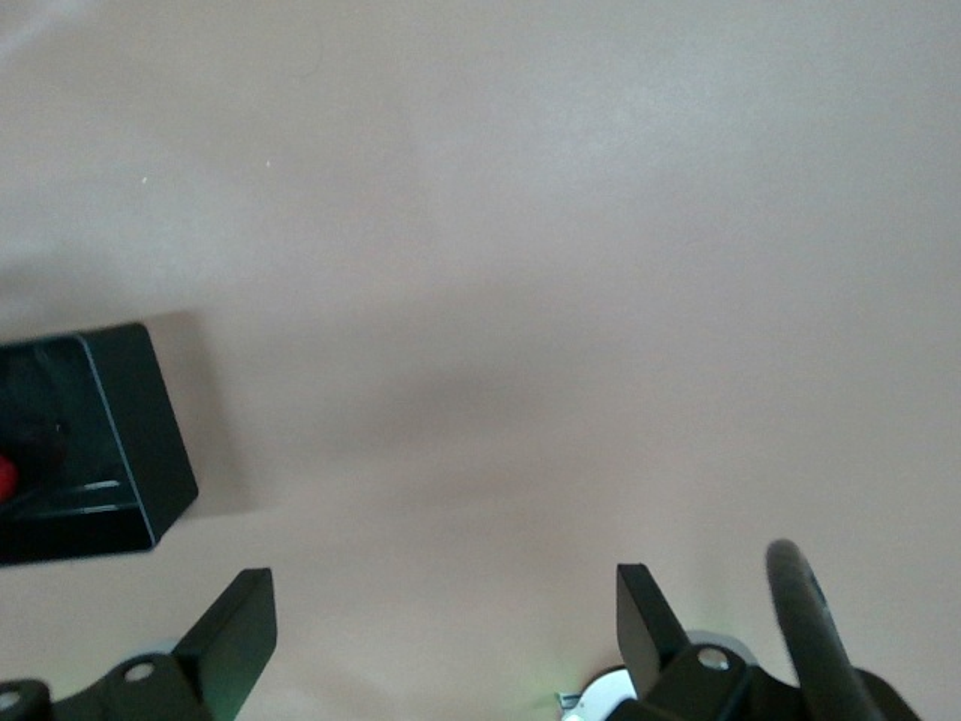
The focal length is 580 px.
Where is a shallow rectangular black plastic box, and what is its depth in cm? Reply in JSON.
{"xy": [92, 439], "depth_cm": 67.3}
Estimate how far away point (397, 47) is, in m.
0.546
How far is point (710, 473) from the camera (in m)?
0.628
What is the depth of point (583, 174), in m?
0.561
